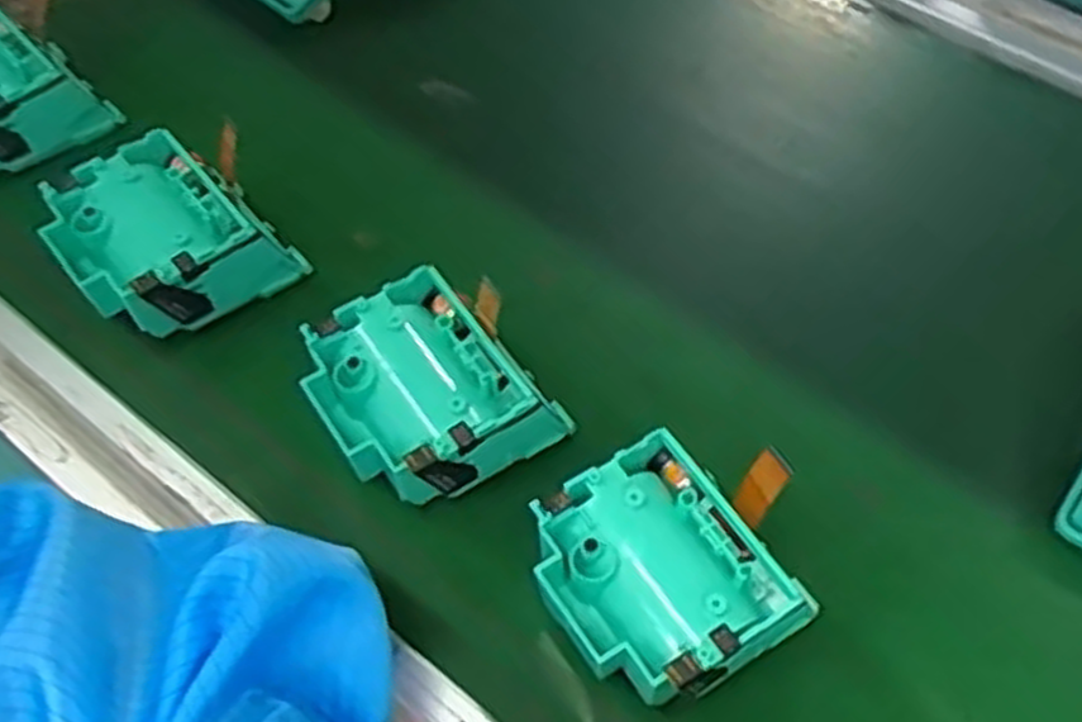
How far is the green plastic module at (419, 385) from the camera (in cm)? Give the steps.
Edges: (352, 299), (473, 488)
True span ≈ 8.3 cm
Span in pixels = sqrt((473 - 352)^2 + (488 - 299)^2) = 224 px
Focal length ≈ 1010 px
Depth = focal length * true span / span in pixels = 1010 * 8.3 / 224 = 37.4 cm
